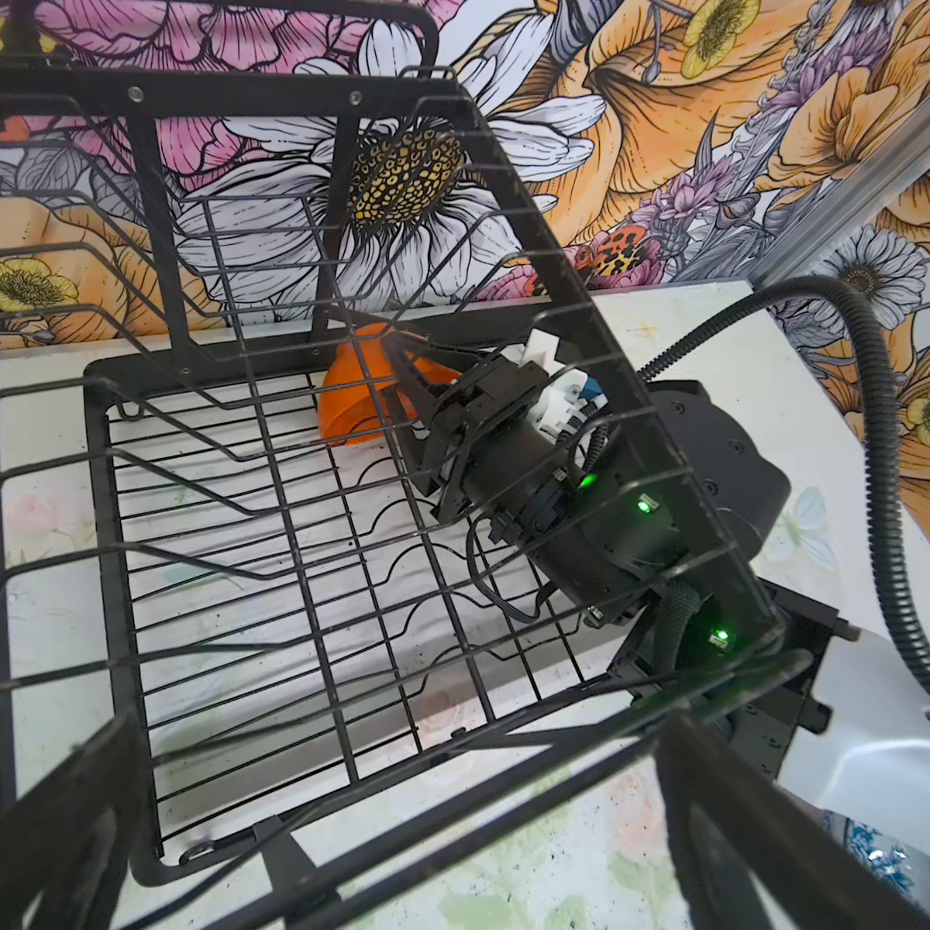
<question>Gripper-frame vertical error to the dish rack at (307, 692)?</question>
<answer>down: 204 millimetres</answer>
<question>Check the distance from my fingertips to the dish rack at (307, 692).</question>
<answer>280 millimetres</answer>
